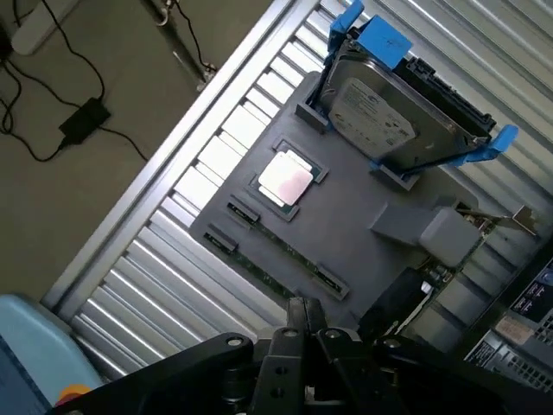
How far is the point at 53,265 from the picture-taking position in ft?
3.960

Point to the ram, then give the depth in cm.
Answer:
(284, 253), 34.1 cm

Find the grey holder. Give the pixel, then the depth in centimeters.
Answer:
(364, 194), 33.8 centimeters

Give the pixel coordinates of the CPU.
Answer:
[286,180]

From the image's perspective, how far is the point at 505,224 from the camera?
0.240 meters

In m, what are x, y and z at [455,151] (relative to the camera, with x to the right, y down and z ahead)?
(0.112, -0.037, 0.211)

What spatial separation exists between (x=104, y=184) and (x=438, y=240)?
1216 mm

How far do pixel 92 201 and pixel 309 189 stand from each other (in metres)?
1.095

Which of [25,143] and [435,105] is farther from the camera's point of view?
[25,143]

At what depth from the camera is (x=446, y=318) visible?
1.155 feet

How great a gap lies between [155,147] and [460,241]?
1135 millimetres

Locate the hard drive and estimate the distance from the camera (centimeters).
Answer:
[390, 107], 21.7 centimeters

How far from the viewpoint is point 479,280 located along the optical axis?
0.349 meters

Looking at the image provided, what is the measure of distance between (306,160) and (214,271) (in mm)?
148

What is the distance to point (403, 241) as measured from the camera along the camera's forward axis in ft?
0.812

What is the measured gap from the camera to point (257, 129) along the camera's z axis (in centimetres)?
34.4

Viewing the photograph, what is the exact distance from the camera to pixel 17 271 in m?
1.211

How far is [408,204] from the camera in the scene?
1.110 feet

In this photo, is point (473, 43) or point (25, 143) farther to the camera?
point (25, 143)

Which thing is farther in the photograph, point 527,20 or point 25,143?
point 25,143

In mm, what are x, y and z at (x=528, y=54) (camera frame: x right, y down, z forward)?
(255, -159, 340)
